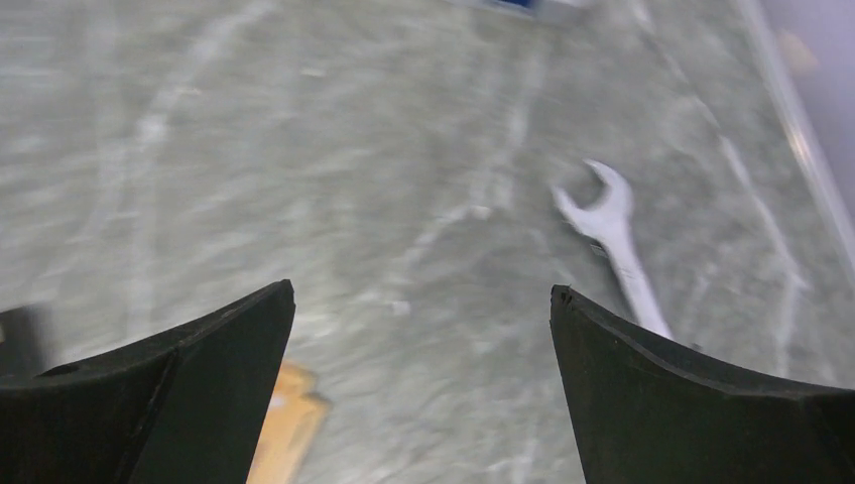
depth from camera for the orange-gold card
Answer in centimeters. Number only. 25.0
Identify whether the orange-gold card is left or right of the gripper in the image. left
